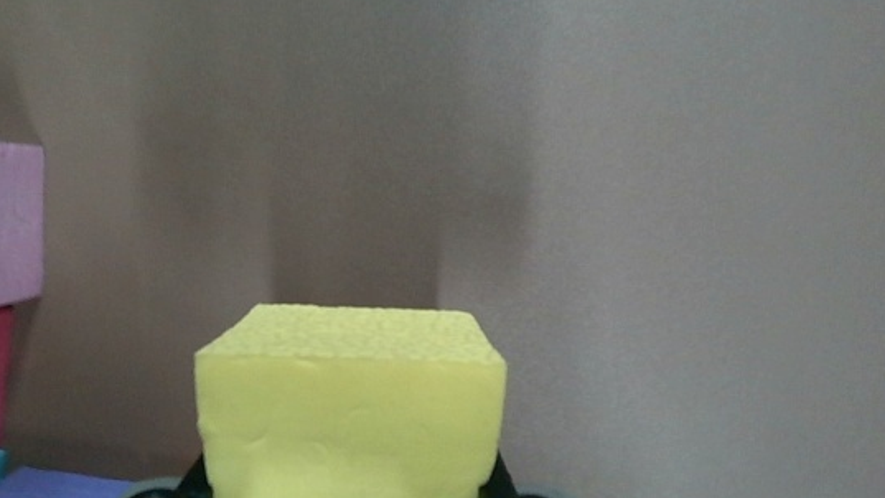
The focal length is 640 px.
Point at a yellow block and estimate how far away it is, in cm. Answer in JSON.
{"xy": [350, 421], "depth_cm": 12.3}
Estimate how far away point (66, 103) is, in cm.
24.9
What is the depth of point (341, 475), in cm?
12.4
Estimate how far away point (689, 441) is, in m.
0.238
